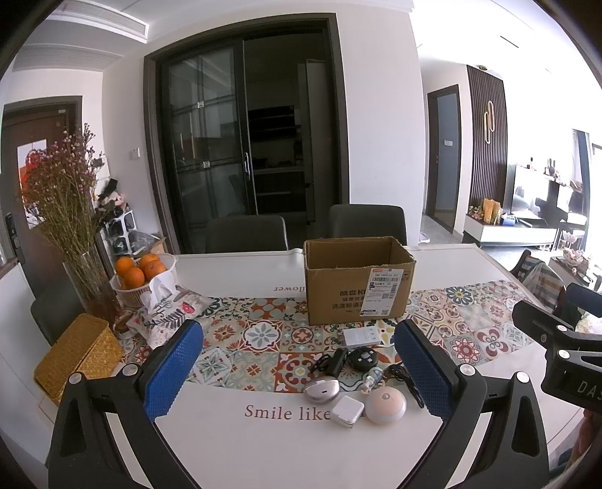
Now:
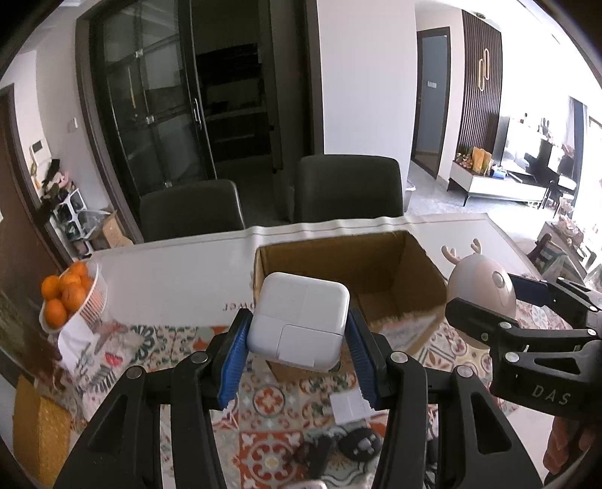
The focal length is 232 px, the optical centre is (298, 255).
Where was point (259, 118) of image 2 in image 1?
[294, 177]
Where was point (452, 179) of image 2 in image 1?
[465, 232]
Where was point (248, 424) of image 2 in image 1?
[286, 348]
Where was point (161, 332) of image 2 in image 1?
[226, 300]
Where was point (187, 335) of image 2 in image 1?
[247, 302]
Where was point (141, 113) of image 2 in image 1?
[199, 157]
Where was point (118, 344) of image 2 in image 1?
[194, 299]
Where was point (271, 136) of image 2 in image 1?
[306, 192]
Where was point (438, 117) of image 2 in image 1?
[454, 174]
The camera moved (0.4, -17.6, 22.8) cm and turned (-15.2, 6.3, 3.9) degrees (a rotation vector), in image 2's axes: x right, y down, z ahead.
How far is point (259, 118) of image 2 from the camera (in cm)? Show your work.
Same point in image 1: (294, 177)
Lens distortion: too large to triangulate
Depth ≈ 272.4 cm
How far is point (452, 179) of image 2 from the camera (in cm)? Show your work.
Same point in image 1: (465, 232)
Lens distortion: too large to triangulate
Depth ≈ 220.6 cm
